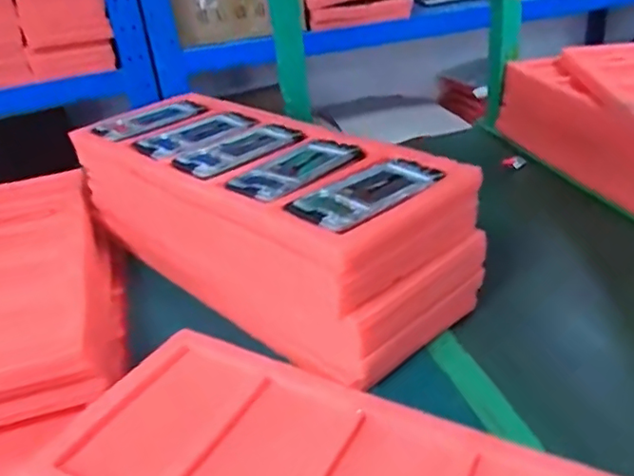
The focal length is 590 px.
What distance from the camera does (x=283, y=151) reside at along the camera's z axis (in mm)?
704

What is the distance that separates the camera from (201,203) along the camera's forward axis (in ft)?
2.19

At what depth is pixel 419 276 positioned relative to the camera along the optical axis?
1.880ft

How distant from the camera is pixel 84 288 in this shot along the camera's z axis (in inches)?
30.01

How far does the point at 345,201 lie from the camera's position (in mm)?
558

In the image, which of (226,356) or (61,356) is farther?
(226,356)

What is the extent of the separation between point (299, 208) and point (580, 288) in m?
0.58

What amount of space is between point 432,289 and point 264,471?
0.24 meters

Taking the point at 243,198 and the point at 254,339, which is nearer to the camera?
the point at 243,198

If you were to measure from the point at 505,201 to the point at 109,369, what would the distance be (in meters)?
0.71

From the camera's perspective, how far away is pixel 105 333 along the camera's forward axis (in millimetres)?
743

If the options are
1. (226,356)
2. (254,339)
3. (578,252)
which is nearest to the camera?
(226,356)

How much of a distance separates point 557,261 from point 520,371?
19.5cm

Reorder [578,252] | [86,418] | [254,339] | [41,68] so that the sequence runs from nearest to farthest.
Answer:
[86,418], [254,339], [578,252], [41,68]

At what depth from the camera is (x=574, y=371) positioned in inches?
37.59

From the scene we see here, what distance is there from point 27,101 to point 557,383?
1502 mm

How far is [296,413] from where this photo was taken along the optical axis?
540 mm

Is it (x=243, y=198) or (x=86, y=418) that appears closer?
(x=86, y=418)

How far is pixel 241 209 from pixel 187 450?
0.25m

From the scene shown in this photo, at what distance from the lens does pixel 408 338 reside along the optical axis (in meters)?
0.60

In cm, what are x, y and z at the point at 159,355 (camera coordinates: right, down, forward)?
(-16.3, 12.2, 60.7)

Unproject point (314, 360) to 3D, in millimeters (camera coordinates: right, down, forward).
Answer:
(-3, 129, 618)

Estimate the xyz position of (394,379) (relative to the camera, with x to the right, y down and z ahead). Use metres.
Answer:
(0.079, 0.144, 0.595)
